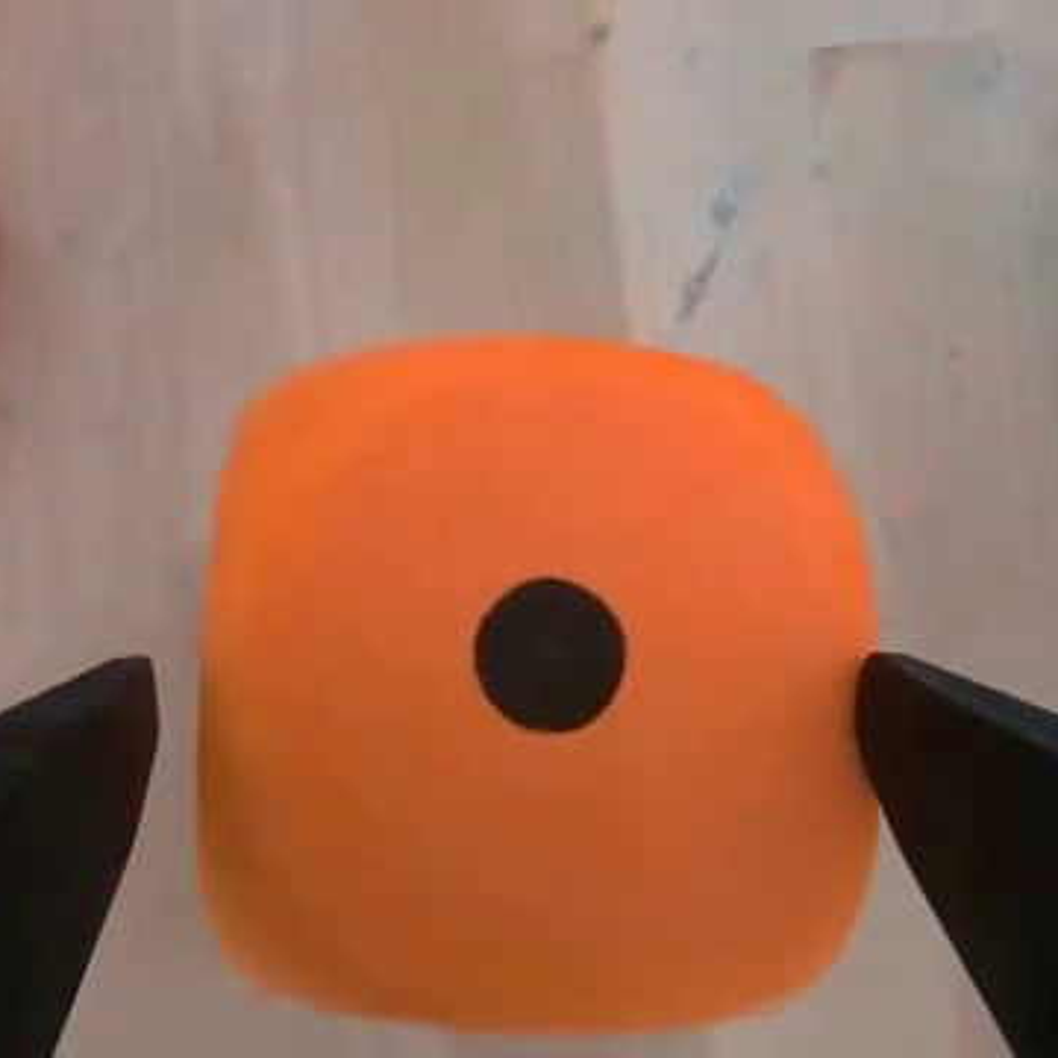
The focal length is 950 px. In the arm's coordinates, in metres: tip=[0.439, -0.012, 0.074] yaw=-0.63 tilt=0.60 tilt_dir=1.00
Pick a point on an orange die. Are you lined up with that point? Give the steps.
Orange die: pixel (530, 683)
Spot straight below the gripper: (507, 701)
Offset right in the picture ≈ 0.002 m
Offset up in the picture ≈ 0.000 m
Picture right, in the arm's axes = (cos(yaw), sin(yaw)) = (cos(-0.63), sin(-0.63)) = (0.808, -0.589)
Picture up, in the arm's axes = (-sin(yaw), cos(yaw)) = (0.589, 0.808)
Move = offset right · picture right + offset up · picture up = 0.002 · (0.808, -0.589) + 0.000 · (0.589, 0.808) = (0.002, -0.001) m
Goal = tip + move = (0.439, -0.012) + (0.002, -0.001) = (0.441, -0.013) m
Distance to move = √(0.002² + (-0.001)²) = 0.002 m
Lined up (within 0.02 m)? 0.002 < 0.02, so yes
